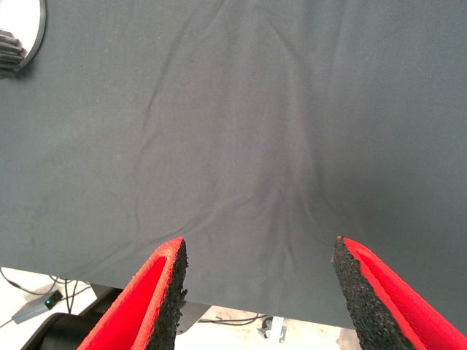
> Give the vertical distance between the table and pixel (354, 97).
0.000 m
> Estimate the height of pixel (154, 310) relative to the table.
0.218 m
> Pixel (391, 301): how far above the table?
0.211 m
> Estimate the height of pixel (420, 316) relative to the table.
0.214 m
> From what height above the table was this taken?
0.271 m
